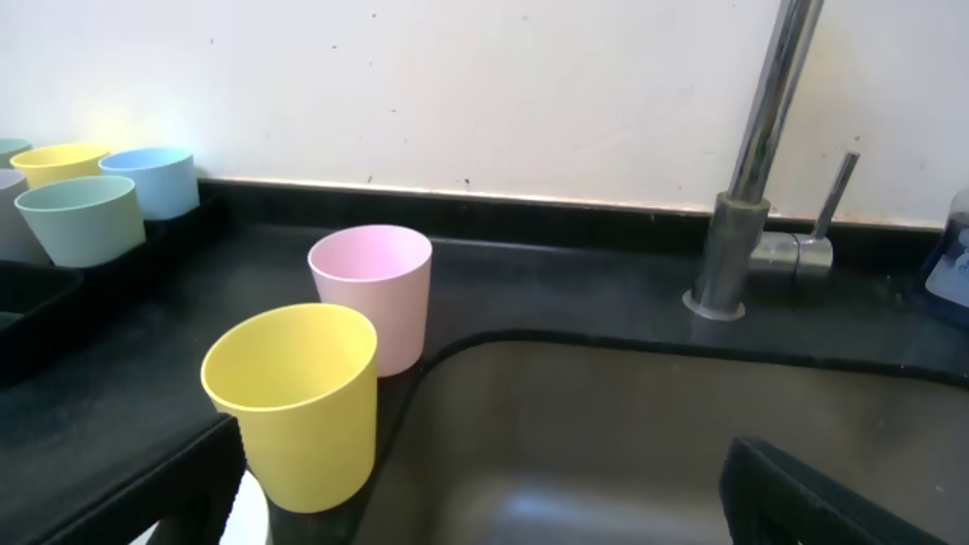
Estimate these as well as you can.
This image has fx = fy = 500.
### Horizontal direction for moving the tap to the yellow cup at (288,368)? (left/right)
Left.

### Measured against the yellow cup at (288,368), does the pale green cup at (82,212) sit left or right in the frame?
Left.

### Given the tap, is the black tray at (62,302) left or right of it in the image?
Left.

### Which vertical direction in the frame gets the black tray at (62,302) over to the pale green cup at (82,212)?
Up.

